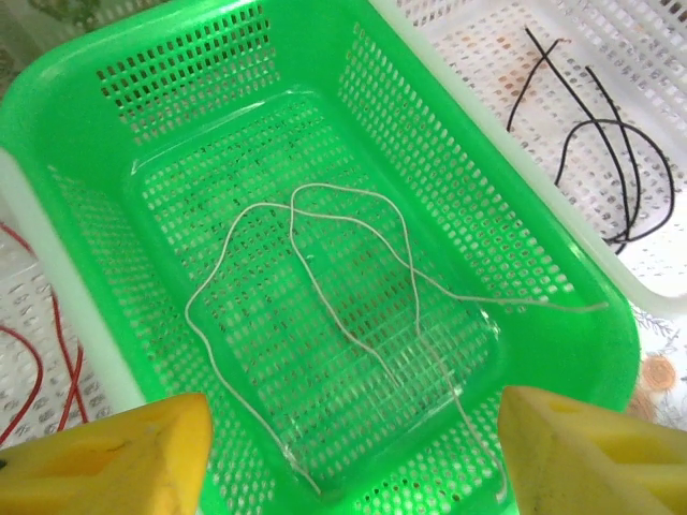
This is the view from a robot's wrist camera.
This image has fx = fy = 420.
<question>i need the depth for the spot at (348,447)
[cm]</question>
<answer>Roughly 29.5 centimeters.</answer>
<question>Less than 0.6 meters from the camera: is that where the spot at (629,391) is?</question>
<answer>Yes</answer>
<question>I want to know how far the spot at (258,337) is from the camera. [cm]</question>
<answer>It's 31.2 centimeters away.</answer>
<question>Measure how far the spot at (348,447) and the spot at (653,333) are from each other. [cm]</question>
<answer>I'd say 26.7 centimeters.</answer>
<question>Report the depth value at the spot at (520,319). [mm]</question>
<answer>Around 309 millimeters.</answer>
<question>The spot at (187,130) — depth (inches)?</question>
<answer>Somewhere near 13.8 inches.</answer>
